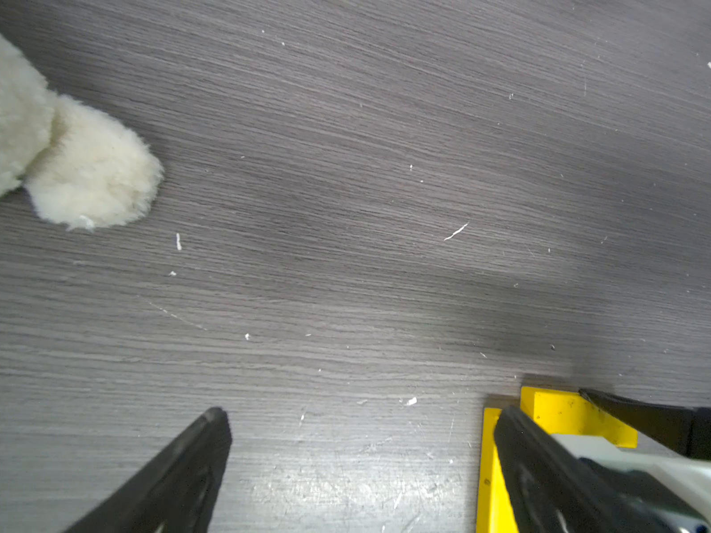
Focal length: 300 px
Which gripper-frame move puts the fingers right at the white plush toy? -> left by 14.6 cm, up by 7.5 cm and forward by 7.1 cm
